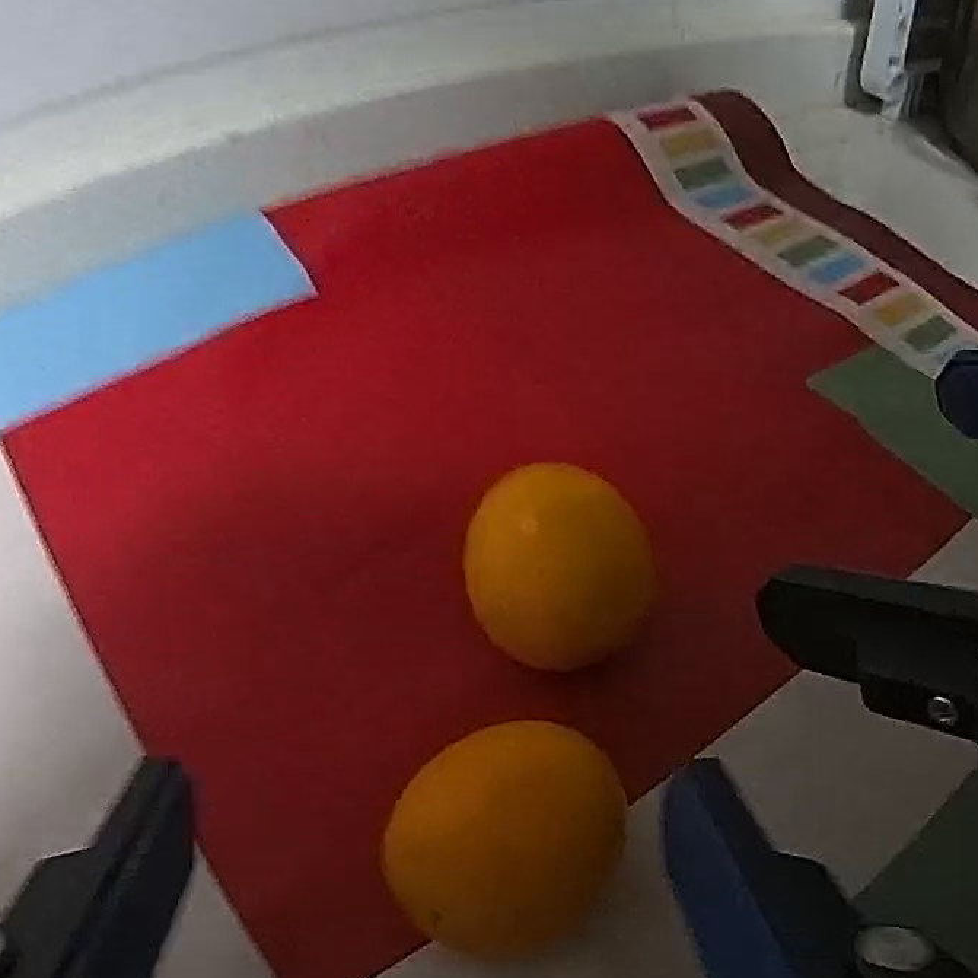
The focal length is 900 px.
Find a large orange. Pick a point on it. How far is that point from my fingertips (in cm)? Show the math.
Where the fingertips would meet: pixel (427, 776), depth ≈ 13.1 cm
Large orange: pixel (556, 548), depth ≈ 14.4 cm
Ahead = object depth − fingertip depth = 14.4 − 13.1 = 1.3 cm
Right of the fingertips ≈ 2.1 cm
Down from the fingertips ≈ -3.4 cm
Distance = √(ahead² + right² + down²) = √(1.3² + 2.1² + (-3.4)²) = 4.2 cm
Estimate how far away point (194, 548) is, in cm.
17.8
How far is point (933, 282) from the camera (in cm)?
25.6
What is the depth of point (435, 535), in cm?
18.0
